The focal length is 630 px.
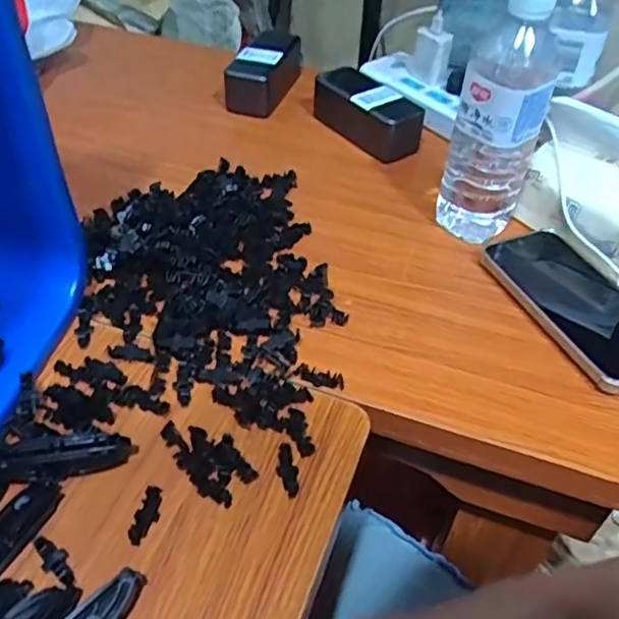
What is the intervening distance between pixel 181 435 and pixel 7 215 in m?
0.195

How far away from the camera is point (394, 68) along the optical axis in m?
0.743

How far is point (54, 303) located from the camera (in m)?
0.468

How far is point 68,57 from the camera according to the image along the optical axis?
0.805m

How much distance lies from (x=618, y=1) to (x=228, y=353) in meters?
0.454

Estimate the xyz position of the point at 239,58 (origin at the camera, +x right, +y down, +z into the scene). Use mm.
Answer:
(-79, -284, 711)

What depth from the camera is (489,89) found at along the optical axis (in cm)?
47.2

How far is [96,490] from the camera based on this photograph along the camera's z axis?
1.276 feet

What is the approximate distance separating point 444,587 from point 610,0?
20.75 inches

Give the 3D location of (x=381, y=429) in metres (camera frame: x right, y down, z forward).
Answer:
(0.052, 0.086, 0.454)

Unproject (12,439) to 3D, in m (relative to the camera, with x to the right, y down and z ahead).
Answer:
(-0.190, 0.083, 0.402)

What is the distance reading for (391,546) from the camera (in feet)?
1.851

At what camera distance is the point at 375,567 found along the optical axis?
549 mm

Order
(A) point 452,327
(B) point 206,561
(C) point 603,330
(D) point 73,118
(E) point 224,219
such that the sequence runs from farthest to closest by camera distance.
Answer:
(D) point 73,118 → (C) point 603,330 → (E) point 224,219 → (A) point 452,327 → (B) point 206,561

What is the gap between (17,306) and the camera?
46.0 cm

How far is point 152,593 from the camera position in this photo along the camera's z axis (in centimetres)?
34.6

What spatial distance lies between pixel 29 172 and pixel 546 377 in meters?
0.389

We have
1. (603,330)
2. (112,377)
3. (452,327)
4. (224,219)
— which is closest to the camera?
(112,377)

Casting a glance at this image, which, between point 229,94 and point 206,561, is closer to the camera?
point 206,561

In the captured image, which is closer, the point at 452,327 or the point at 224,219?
the point at 452,327

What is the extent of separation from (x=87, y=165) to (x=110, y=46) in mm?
304

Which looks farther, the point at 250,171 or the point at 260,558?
the point at 250,171

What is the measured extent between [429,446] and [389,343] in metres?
0.085
